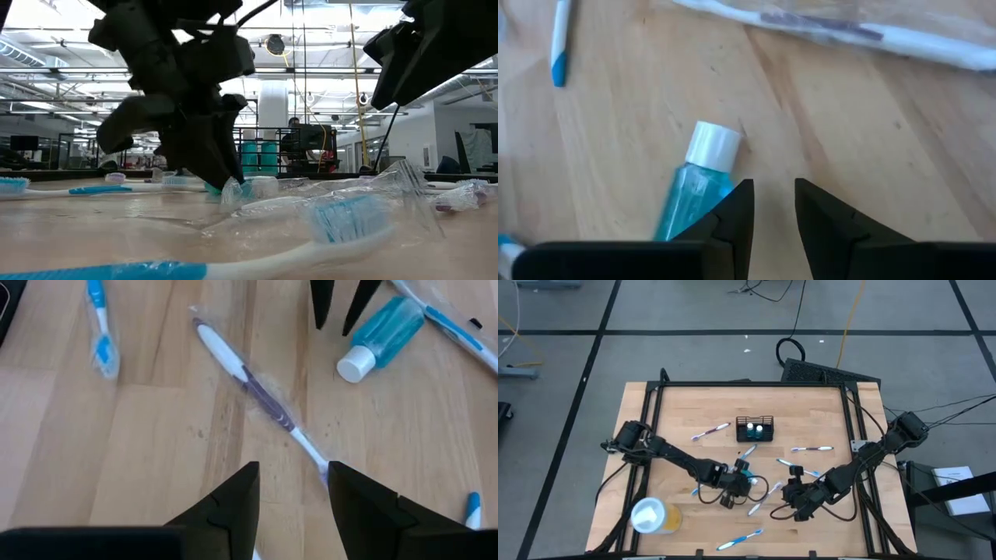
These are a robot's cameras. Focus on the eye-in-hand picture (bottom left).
(1) Would lining up on the wrapped purple-handled toothbrush at pixel <254, 392> mean heading right?
Solution: No
(2) For the wrapped purple-handled toothbrush at pixel <254, 392>, give the up-or-down offset from the gripper's boresight in the wrist image. Tell me briefly.
Solution: It's 0.7 cm up.
